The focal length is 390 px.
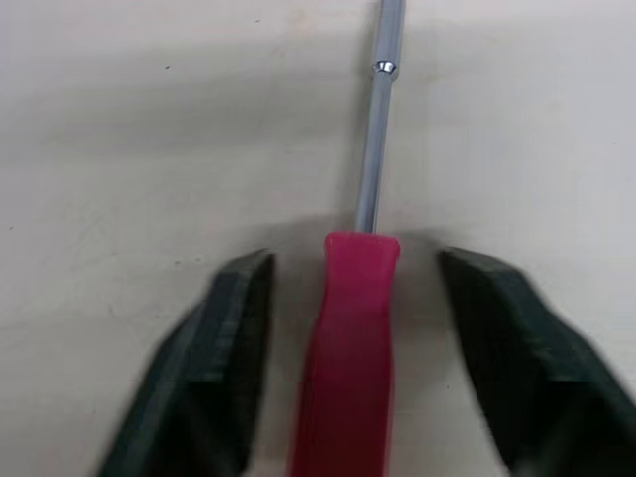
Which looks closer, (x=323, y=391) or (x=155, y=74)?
(x=323, y=391)

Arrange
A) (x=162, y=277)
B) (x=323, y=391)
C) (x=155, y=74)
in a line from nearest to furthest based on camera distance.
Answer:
(x=323, y=391), (x=162, y=277), (x=155, y=74)

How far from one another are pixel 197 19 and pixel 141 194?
64 millimetres

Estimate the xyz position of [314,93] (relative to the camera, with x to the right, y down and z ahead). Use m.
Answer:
(-0.001, -0.044, 0.117)

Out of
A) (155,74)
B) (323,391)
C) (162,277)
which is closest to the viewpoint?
(323,391)

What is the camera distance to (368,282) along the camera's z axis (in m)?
0.089

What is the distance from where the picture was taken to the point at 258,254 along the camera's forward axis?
9.9 centimetres

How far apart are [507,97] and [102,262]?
0.124 metres

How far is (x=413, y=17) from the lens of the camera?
0.125 m

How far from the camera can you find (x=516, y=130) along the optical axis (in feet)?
0.362

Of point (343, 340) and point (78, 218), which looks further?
point (78, 218)

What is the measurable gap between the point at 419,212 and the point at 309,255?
0.032 meters

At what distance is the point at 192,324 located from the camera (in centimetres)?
6.8

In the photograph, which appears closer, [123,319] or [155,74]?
[123,319]

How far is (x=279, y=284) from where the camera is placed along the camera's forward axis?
0.100m

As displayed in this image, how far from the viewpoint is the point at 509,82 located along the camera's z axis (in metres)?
0.116

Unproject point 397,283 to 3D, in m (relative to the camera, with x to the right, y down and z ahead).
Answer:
(0.021, 0.011, 0.101)

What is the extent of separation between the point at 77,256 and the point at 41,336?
22 millimetres

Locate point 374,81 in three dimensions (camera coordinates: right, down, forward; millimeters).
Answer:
(17, -47, 117)

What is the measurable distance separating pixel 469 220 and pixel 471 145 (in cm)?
2.2

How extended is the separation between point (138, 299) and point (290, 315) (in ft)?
0.131

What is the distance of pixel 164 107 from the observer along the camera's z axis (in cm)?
11.9

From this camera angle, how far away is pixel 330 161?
0.111 m
